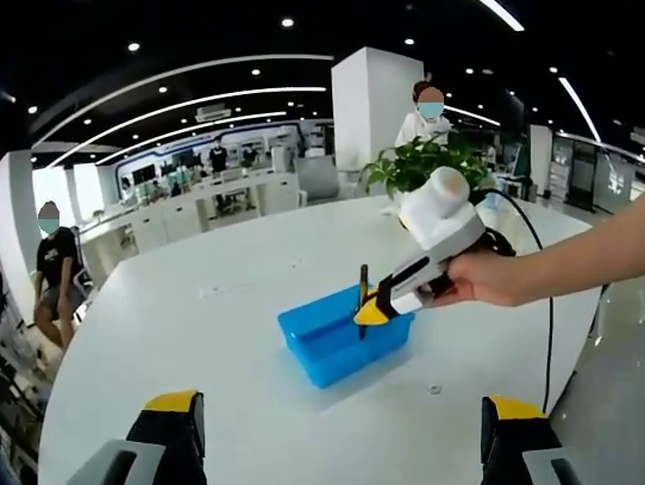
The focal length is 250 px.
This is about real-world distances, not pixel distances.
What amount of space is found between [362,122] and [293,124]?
3023 mm

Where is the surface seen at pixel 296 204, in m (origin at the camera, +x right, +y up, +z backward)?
(-0.277, 0.413, -2.685)

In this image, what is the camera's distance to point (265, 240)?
81.7 centimetres

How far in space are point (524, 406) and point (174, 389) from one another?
410 mm

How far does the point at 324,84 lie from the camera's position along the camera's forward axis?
4.258 meters

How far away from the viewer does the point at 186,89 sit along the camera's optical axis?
312.7cm

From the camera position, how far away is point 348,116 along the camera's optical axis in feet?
10.125

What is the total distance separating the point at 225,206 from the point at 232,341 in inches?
180.34

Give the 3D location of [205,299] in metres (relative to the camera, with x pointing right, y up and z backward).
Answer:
(-0.266, -0.120, -0.510)

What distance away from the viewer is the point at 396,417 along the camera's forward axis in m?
0.227

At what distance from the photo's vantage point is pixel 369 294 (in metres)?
0.298

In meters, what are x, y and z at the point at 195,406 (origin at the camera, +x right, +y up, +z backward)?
(-0.054, -0.064, -0.077)

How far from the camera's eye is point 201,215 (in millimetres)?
2574

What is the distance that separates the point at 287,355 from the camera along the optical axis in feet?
1.129

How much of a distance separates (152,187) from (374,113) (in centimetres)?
410.9

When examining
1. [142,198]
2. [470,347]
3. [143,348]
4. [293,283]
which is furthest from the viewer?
[142,198]

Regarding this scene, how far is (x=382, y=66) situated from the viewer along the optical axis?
99.21 inches

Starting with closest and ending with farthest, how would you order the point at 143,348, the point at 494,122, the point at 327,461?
the point at 327,461 < the point at 143,348 < the point at 494,122

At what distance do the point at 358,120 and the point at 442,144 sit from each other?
2584mm

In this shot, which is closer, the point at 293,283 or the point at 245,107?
the point at 293,283

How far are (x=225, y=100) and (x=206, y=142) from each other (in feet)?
3.320

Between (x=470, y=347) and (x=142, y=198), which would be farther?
(x=142, y=198)

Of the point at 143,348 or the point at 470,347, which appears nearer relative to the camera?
the point at 470,347
